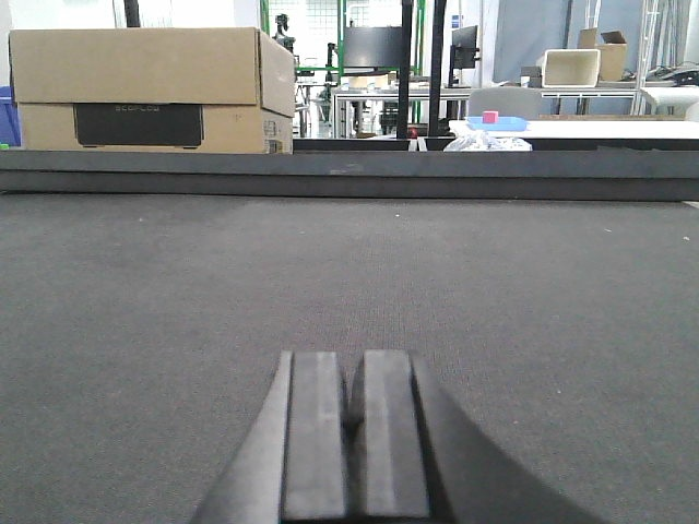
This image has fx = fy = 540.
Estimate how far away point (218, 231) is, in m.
0.778
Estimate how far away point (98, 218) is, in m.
0.851
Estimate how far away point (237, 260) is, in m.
0.666
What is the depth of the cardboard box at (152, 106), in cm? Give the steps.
Physical size ≈ 20.8 cm
Edges: (152, 28), (152, 150)
Size in pixels = 150 - 28 = 122 px
Depth = focal length * physical size / size in pixels = 540 * 20.8 / 122 = 92.1 cm
